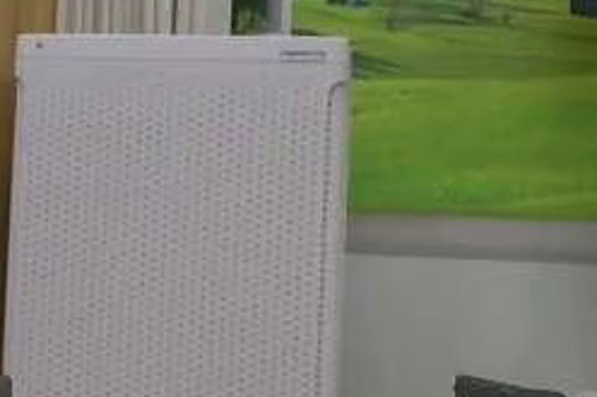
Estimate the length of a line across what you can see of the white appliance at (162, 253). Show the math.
Actual size ≈ 53.9 cm
Edges: (10, 247), (342, 261)
Size in pixels = √((342 − 10)² + (261 − 247)²) = 332 px
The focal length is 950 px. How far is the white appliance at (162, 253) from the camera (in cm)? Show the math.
Distance = focal length × actual size ÷ size in pixels = 950 × 53.9 ÷ 332 = 154.2 cm
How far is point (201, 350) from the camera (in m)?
1.501
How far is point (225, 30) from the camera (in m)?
1.944
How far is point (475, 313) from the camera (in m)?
1.919
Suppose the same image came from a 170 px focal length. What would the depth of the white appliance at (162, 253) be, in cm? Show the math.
Distance = focal length × actual size ÷ size in pixels = 170 × 53.9 ÷ 332 = 27.6 cm
